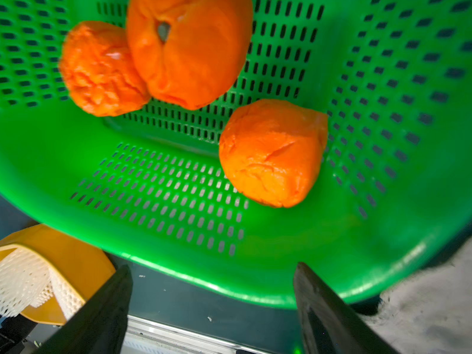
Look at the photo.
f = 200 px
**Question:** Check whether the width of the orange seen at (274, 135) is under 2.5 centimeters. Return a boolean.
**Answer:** False

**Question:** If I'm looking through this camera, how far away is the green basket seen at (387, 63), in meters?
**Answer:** Roughly 0.096 meters.

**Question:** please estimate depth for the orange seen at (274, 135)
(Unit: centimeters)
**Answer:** Roughly 11.1 centimeters.

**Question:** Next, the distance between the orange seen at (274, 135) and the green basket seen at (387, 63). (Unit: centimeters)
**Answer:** Roughly 6.0 centimeters.

